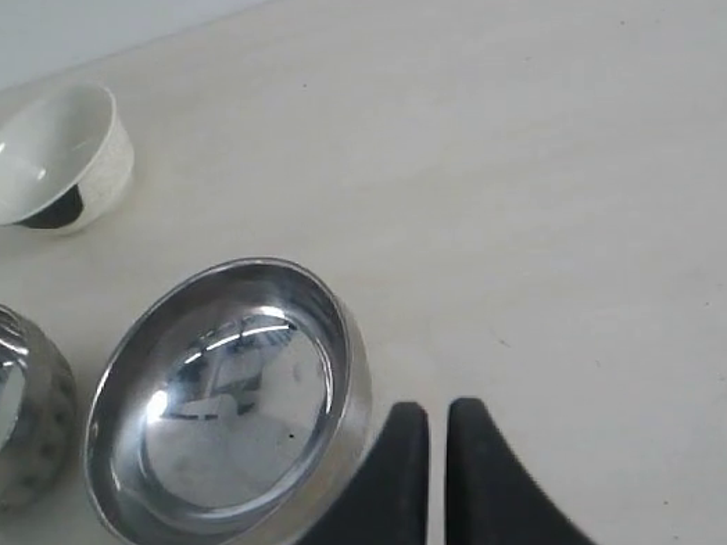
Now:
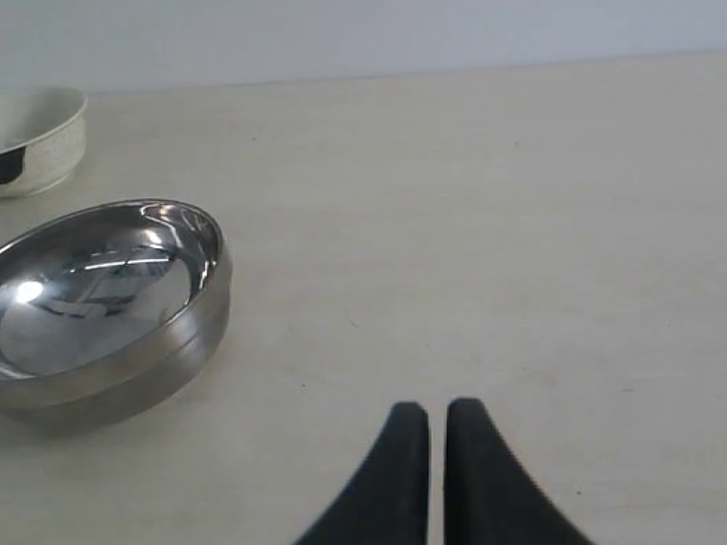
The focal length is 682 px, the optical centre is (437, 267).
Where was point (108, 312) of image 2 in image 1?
[241, 407]
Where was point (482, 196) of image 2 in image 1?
[601, 119]
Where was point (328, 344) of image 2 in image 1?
[480, 374]
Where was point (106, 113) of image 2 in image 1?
[133, 82]
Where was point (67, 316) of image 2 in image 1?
[202, 419]
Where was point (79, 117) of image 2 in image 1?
[115, 122]
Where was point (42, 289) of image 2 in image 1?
[167, 396]
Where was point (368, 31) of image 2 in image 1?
out of view
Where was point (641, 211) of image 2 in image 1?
out of view
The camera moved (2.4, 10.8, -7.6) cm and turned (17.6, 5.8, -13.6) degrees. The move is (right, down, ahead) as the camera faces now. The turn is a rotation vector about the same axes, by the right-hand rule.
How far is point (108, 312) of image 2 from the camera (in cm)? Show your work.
Match in image 1: (241, 407)
Lens distortion: small
Without the rotation = (241, 407) rotated by (-17.6, -5.8, 13.6) degrees = (78, 587)
Parallax in y = 587 - 312 = 275 px
Pixels from centre = 587 - 267 = 320 px
Depth = (focal length * move down - pixels from centre * move ahead) / parallax = (682 * 10.8 - 320 * (-7.6)) / 275 = (7365.6 - (-2432)) / 275 = 9797.6 / 275 = 35.6 cm
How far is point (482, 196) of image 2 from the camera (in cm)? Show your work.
Match in image 1: (601, 119)
Lens distortion: small
Without the rotation = (601, 119) rotated by (-17.6, -5.8, 13.6) degrees = (533, 363)
Parallax in y = 363 - 196 = 167 px
Pixels from centre = 363 - 267 = 96 px
Depth = (focal length * move down - pixels from centre * move ahead) / parallax = (682 * 10.8 - 96 * (-7.6)) / 167 = (7365.6 - (-729.6)) / 167 = 8095.2 / 167 = 48.5 cm
